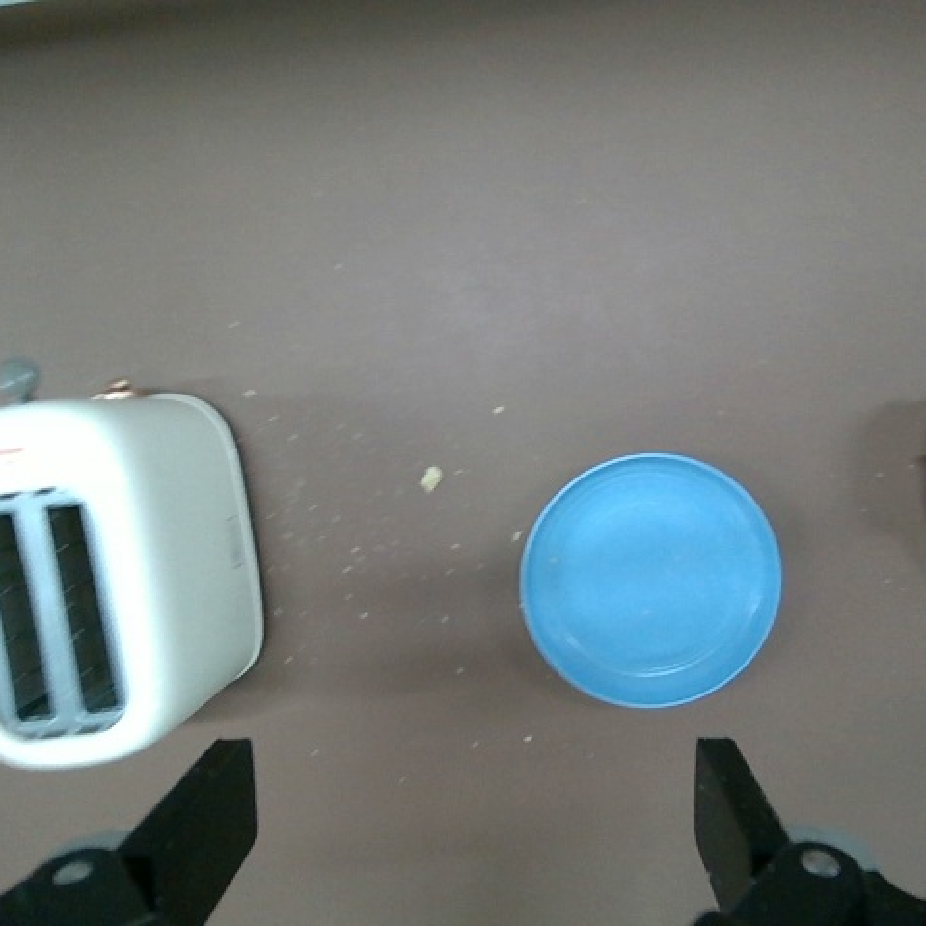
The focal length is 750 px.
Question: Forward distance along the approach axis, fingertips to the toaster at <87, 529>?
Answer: about 27.5 centimeters

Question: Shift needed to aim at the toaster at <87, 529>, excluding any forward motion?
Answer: 24.9 centimeters to the left, 0.4 centimeters up

